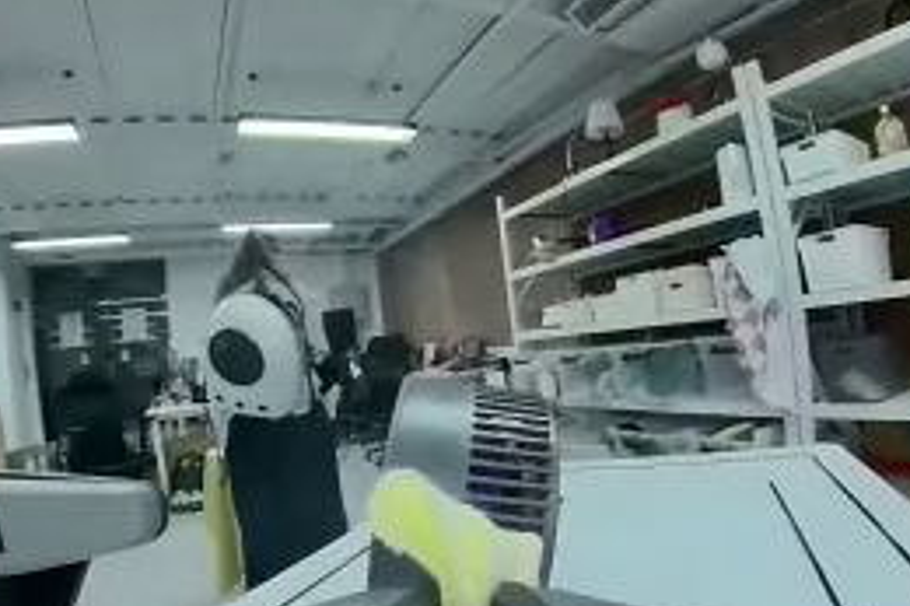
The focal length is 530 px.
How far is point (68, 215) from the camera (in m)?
4.601
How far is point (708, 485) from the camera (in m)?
0.609
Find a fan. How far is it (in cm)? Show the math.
Pixel: (477, 453)
Opposite edges: (399, 397), (558, 494)
Size in pixels = √((558 − 399)² + (494 − 397)²) = 186 px
Real size ≈ 8.8 cm
Depth = focal length × real size ÷ size in pixels = 530 × 8.8 ÷ 186 = 25.1 cm
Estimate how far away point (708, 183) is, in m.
2.790
